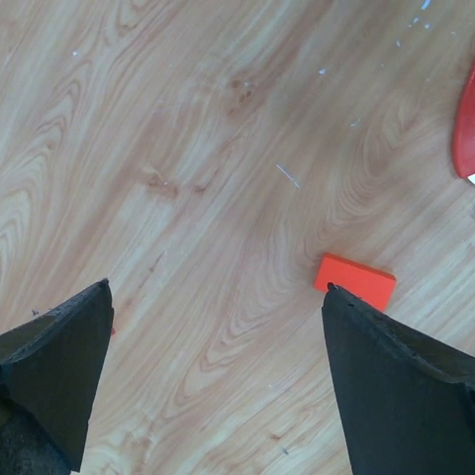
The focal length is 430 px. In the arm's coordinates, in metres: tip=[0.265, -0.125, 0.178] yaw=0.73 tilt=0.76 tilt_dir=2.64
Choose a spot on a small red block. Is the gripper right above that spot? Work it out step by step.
Small red block: at (369, 282)
Where the gripper would land: (288, 225)
Gap right in the image ~ 0.058 m
Gap up in the image ~ -0.034 m
Image right, in the arm's axes = (cos(yaw), sin(yaw)) = (cos(0.73), sin(0.73)) = (0.745, 0.667)
Image up, in the arm's axes = (-sin(yaw), cos(yaw)) = (-0.667, 0.745)
Move = gap right * image right + gap up * image up = 0.058 * (0.745, 0.667) + (-0.034) * (-0.667, 0.745) = (0.066, 0.013) m
Goal = tip + move = (0.265, -0.125) + (0.066, 0.013) = (0.331, -0.112) m
Distance to move = sqrt(0.066**2 + 0.013**2) = 0.067 m
Lined up (within 0.02 m)? 0.067 >= 0.02, so no
